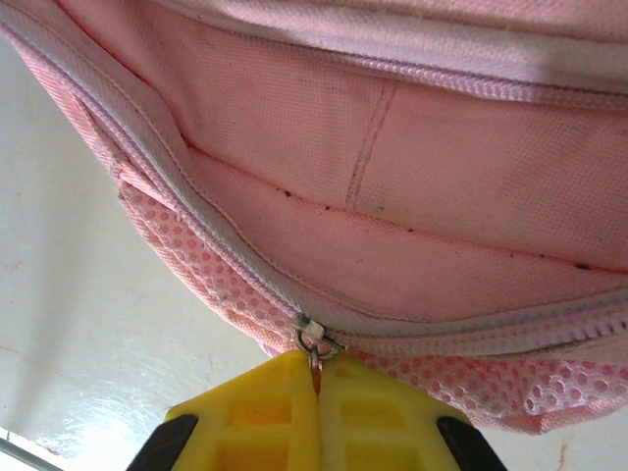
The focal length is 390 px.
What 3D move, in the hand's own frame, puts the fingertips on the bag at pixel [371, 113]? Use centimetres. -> Go 1.4 centimetres right, 5.6 centimetres up and 3.4 centimetres forward.
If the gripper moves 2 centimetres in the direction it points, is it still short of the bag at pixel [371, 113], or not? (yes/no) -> Yes
